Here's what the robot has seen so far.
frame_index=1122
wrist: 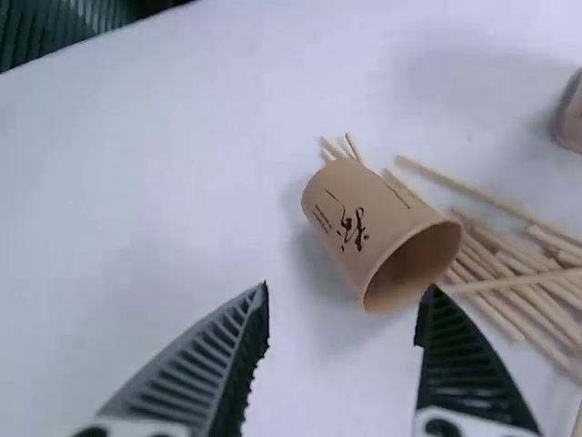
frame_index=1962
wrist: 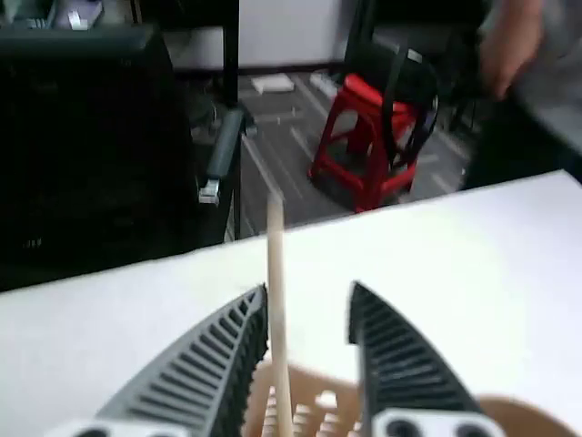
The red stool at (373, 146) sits 130.0 cm from the camera.
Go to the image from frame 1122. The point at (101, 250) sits 35.8 cm from the camera.
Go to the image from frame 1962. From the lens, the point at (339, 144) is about 163.0 cm away.
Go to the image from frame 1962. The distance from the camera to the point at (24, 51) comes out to 36.1 cm.
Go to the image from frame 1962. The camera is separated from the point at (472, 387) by 35.0 cm.
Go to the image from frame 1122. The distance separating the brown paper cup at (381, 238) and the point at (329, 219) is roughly 4.0 cm.
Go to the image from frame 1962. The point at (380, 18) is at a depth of 176.1 cm.
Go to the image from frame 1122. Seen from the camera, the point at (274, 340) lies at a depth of 29.2 cm.
